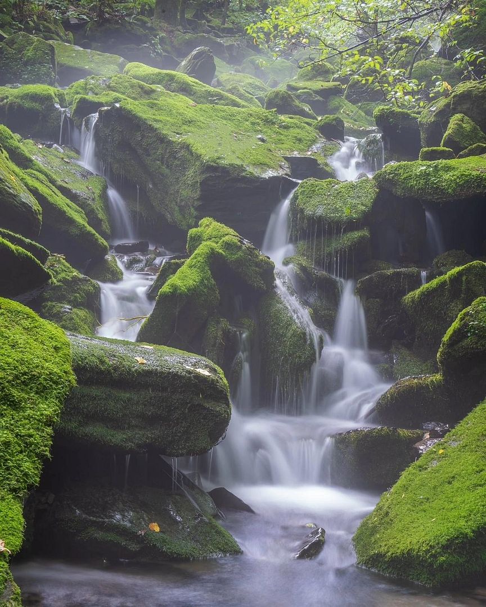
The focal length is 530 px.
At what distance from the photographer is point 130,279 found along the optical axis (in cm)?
1180

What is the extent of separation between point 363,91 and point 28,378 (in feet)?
73.1

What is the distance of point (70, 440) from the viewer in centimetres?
526

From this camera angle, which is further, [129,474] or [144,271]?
[144,271]

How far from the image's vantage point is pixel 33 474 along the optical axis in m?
3.05

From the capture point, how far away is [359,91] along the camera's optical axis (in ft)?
74.5

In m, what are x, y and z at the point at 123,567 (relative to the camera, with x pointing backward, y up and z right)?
(-4.90, -2.43, -1.10)

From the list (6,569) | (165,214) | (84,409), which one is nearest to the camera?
(6,569)

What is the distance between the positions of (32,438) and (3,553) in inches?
28.6

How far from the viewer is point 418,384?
7.61 meters

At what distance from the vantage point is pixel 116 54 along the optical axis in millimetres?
25859

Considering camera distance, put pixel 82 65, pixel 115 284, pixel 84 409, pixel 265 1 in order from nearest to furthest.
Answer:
1. pixel 84 409
2. pixel 115 284
3. pixel 82 65
4. pixel 265 1

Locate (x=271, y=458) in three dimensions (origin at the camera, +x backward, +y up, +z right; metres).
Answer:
(-7.92, -2.31, 0.43)

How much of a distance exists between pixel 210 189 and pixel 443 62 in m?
10.9

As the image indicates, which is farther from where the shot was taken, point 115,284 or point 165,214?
point 165,214

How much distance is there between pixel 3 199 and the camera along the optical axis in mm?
8648

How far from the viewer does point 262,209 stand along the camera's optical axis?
13.6 metres

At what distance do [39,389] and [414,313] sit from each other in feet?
25.2

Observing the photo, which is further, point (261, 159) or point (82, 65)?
point (82, 65)

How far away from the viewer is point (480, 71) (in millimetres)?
15734

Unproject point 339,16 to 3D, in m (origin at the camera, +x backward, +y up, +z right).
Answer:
(-7.10, 3.83, 1.29)

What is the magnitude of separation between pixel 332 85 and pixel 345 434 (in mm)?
19082

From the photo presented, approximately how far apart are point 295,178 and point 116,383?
419 inches
